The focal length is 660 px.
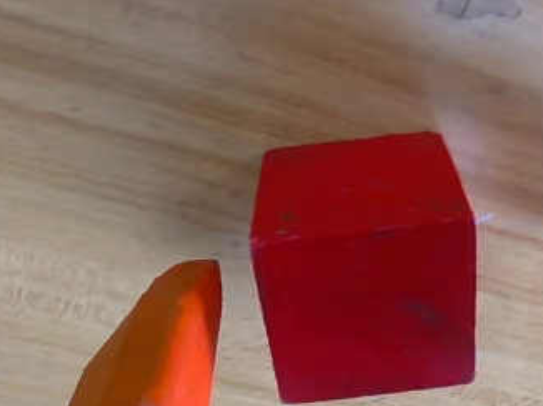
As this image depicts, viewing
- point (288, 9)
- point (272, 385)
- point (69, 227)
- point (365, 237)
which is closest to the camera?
point (365, 237)

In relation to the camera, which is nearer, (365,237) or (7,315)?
(365,237)

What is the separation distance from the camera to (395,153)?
0.137m

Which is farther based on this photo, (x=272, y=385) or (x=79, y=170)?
(x=272, y=385)

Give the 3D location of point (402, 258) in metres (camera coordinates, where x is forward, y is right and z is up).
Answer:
(0.111, 0.023, -0.010)

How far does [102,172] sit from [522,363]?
0.122 meters

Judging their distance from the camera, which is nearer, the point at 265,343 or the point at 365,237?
the point at 365,237

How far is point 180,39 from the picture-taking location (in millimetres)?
139

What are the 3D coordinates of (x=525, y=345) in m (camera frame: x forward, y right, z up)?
(0.173, 0.070, -0.039)

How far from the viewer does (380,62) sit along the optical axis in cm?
13.9

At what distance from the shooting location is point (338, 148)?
14.3cm

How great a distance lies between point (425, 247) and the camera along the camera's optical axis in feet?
0.362

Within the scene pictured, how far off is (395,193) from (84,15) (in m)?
0.072

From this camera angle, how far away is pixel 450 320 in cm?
11.8

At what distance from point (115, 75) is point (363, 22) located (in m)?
0.053

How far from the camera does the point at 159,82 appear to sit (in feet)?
0.472

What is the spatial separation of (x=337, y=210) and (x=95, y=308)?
3.30 inches

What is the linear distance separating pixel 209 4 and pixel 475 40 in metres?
0.055

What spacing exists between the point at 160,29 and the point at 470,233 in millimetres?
75

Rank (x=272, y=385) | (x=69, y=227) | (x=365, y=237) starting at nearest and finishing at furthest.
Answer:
(x=365, y=237)
(x=69, y=227)
(x=272, y=385)

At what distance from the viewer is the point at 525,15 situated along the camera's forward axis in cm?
13.2

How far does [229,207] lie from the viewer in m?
0.157

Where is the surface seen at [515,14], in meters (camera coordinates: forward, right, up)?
(0.132, 0.050, 0.039)
